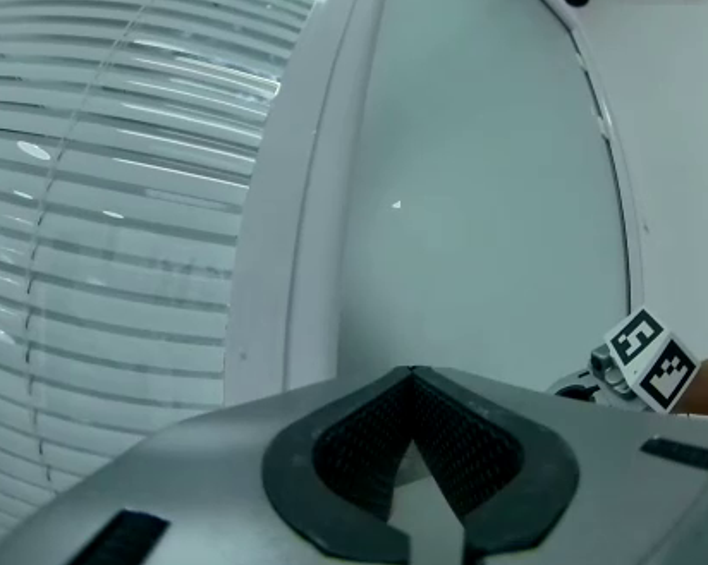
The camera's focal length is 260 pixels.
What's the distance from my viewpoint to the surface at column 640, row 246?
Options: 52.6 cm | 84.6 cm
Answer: 52.6 cm
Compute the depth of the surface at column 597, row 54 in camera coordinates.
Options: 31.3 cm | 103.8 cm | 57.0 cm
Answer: 57.0 cm
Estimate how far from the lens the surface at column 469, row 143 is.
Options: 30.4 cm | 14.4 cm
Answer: 30.4 cm
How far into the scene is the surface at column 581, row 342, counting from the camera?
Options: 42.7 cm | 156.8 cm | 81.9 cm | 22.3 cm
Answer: 42.7 cm
